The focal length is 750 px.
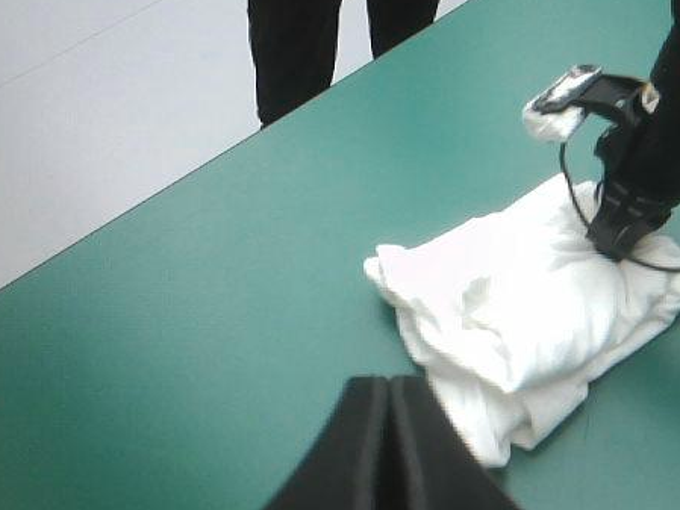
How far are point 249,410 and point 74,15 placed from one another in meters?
2.217

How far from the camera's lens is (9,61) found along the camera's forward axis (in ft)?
7.814

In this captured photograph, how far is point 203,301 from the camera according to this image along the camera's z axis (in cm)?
67.0

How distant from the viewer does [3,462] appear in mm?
617

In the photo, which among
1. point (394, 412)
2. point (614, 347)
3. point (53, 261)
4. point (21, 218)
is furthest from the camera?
point (21, 218)

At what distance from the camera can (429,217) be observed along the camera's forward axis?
0.675 metres

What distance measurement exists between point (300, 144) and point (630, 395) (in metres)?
0.402

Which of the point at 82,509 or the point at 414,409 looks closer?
the point at 414,409

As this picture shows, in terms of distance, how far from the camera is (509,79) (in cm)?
76.3

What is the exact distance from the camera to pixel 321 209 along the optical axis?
2.322ft

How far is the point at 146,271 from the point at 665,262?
45.3 centimetres

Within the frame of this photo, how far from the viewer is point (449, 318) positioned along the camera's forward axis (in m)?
0.591

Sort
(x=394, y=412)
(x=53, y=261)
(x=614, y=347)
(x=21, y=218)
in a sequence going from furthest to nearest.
(x=21, y=218) → (x=53, y=261) → (x=614, y=347) → (x=394, y=412)

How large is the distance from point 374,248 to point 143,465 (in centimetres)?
25.6

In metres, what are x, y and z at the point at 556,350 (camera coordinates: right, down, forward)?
(0.159, 0.070, 0.546)

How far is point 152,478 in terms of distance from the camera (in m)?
0.581

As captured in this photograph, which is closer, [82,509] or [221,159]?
[82,509]

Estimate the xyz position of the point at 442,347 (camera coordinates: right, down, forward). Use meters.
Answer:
(0.079, 0.071, 0.574)

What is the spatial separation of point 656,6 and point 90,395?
0.682 meters

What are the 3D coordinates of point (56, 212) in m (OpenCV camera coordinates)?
(-0.709, -0.108, 1.940)

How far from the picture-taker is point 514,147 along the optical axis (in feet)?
2.314

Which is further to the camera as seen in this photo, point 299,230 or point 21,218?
point 21,218

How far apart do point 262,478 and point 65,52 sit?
6.926 feet
